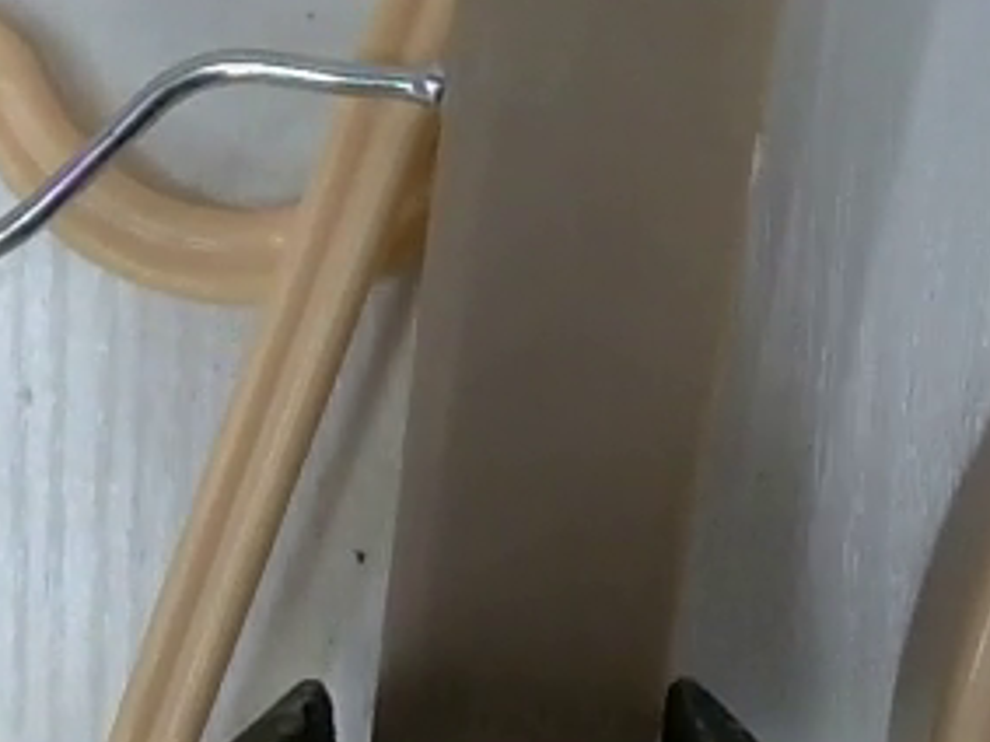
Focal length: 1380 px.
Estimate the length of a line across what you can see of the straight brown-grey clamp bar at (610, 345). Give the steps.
Actual span ≈ 2.7 cm
Endpoints: (420, 321), (718, 360)
Span in the image = √((718 - 420)² + (360 - 321)²) = 301 px
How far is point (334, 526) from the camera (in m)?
0.15
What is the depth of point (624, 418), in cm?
12.4
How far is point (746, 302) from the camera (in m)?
0.14
